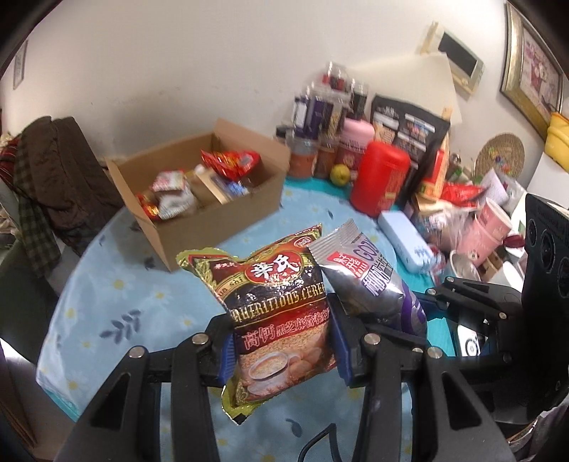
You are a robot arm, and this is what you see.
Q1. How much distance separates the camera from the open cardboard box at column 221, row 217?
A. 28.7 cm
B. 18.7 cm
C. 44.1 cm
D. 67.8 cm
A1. A.

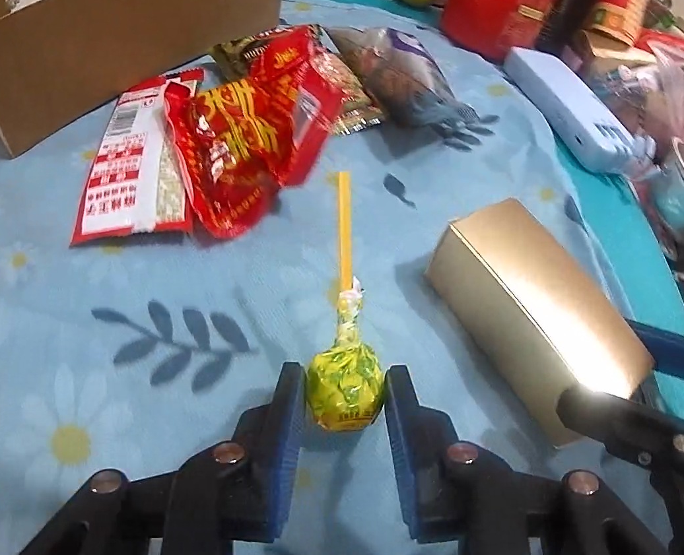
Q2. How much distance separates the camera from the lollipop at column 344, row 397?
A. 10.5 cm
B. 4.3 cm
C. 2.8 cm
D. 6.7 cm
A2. A.

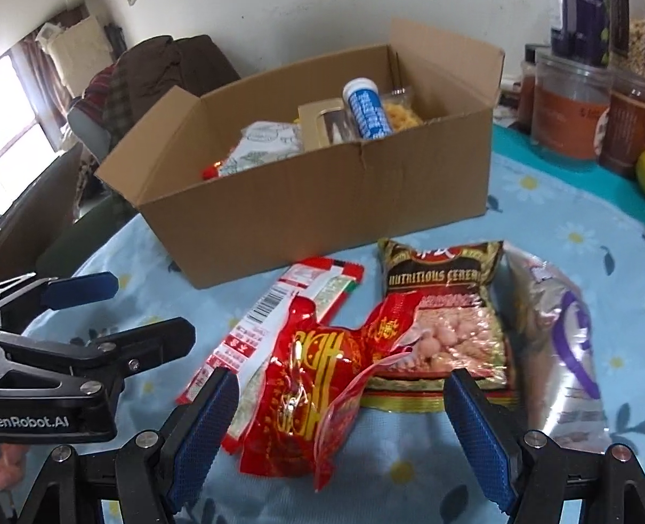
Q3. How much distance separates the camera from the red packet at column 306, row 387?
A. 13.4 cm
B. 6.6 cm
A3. A.

